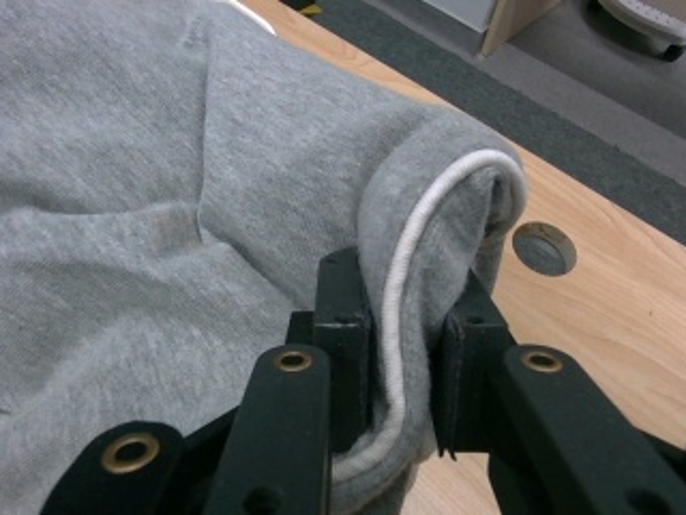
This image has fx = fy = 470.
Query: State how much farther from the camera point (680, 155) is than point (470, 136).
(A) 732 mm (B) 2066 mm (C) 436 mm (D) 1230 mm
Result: D
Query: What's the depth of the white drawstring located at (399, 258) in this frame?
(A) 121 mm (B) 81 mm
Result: B
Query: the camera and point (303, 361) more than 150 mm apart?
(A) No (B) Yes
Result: A
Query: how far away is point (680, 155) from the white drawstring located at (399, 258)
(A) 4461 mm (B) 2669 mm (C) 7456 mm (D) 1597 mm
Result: D
